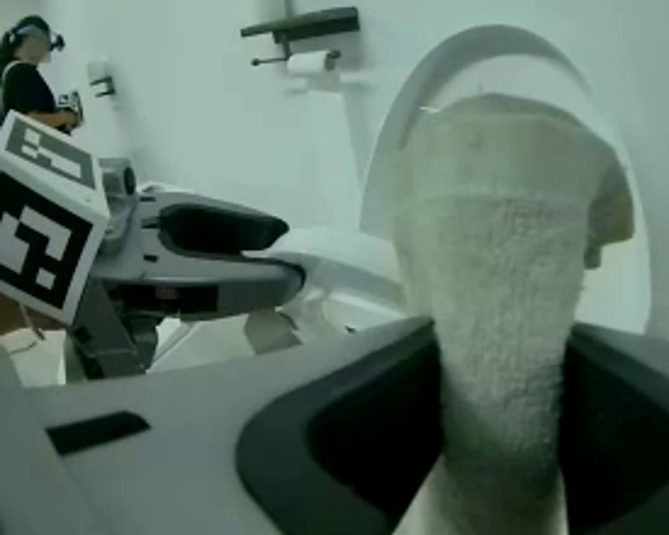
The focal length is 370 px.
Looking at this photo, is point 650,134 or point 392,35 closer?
point 650,134

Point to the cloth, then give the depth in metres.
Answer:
(492,261), 0.082 metres

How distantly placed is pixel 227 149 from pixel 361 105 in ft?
2.171

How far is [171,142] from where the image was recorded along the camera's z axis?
159.8cm

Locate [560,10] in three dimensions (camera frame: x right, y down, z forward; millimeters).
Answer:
(310, -374, 378)

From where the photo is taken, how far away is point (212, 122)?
1.263 m

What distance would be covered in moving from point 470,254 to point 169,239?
0.222 m

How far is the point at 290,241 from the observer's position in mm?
272

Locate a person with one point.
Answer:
(25, 81)

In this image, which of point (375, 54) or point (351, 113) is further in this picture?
point (351, 113)

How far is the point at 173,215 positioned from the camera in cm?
27.4

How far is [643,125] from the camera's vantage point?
39.2cm

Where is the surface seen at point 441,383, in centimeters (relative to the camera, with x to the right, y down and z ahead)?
(2.6, 3.1, 9.7)

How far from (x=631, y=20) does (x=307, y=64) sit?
1.977 ft

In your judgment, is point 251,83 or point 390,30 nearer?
point 390,30

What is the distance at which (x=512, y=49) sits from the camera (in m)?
0.368

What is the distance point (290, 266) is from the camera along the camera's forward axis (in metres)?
0.259

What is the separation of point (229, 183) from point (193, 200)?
1165 millimetres

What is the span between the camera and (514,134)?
0.258ft
